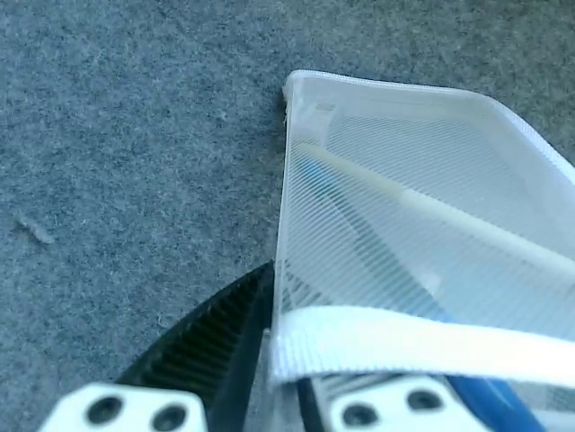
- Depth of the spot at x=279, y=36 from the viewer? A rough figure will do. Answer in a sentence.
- The photo places the spot at x=279, y=36 at a depth of 27 cm.
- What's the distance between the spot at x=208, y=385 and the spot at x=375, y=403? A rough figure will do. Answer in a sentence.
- The segment joining the spot at x=208, y=385 and the spot at x=375, y=403 has a length of 3 cm.
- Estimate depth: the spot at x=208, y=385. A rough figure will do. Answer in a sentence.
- The distance between the lens and the spot at x=208, y=385 is 9 cm.
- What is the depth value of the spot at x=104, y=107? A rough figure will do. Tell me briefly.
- The depth of the spot at x=104, y=107 is 26 cm.
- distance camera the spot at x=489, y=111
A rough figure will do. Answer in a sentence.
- The distance between the lens and the spot at x=489, y=111 is 26 cm.
